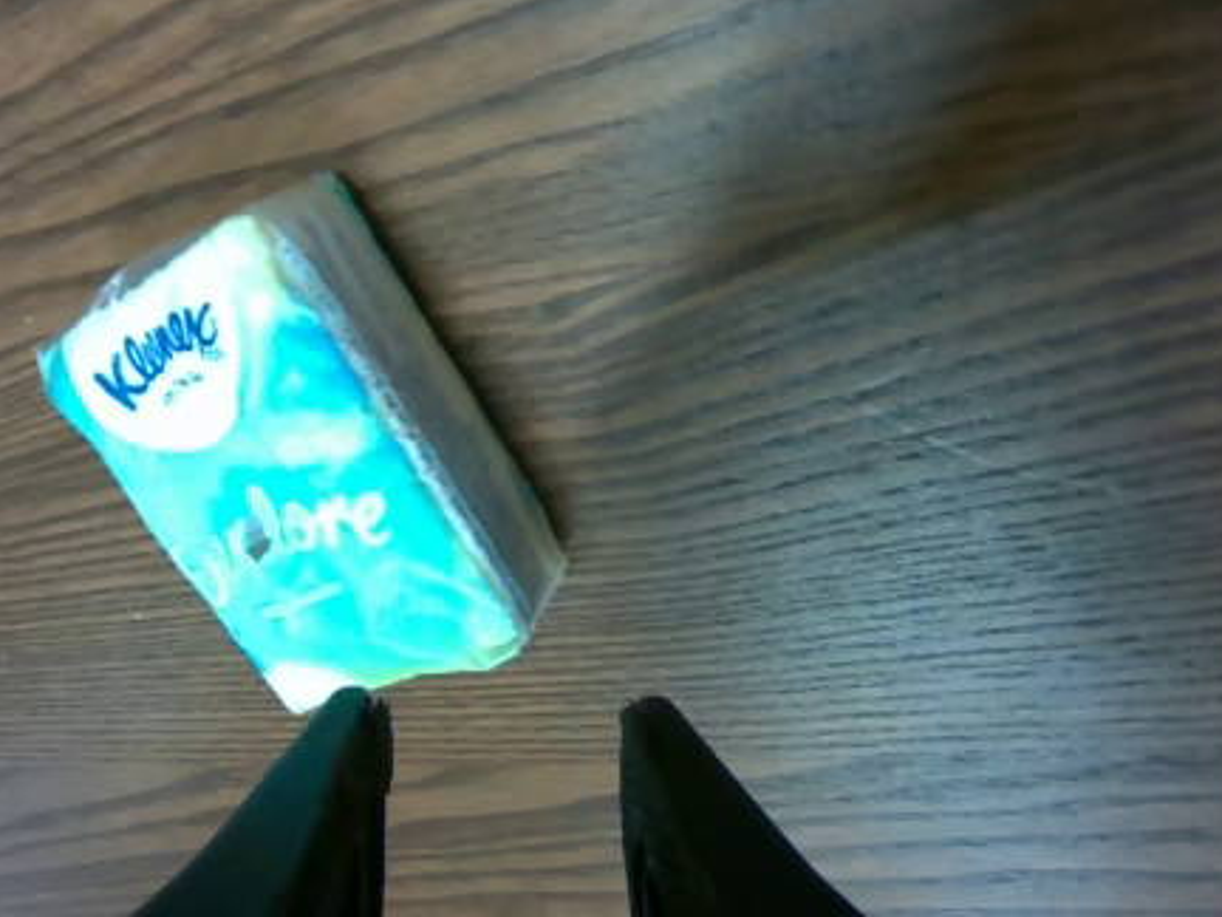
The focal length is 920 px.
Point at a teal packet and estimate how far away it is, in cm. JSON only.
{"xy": [255, 380], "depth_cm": 12.6}
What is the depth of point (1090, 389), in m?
0.115
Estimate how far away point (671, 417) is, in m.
0.138
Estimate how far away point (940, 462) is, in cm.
12.6
